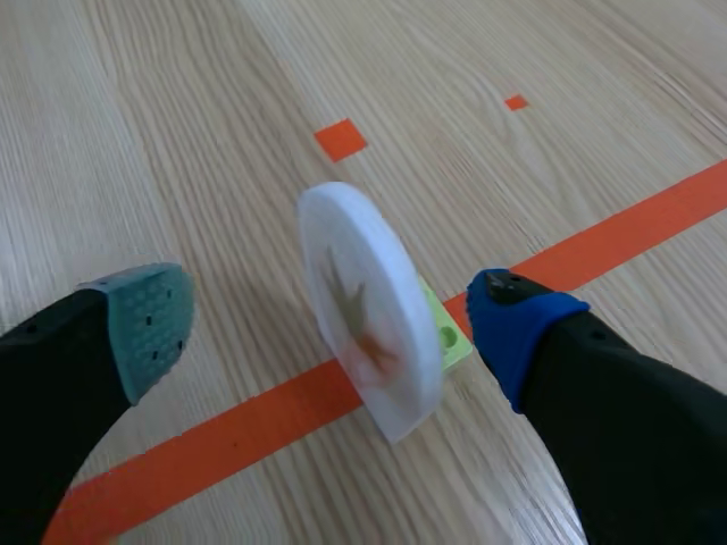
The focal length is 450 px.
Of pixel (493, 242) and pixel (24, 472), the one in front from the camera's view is pixel (24, 472).
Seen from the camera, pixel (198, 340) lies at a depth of 169 millimeters.
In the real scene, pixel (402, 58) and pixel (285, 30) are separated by 69 millimeters, point to point.
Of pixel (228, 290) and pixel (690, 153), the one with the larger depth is pixel (690, 153).
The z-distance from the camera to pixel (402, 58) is 239 millimeters.
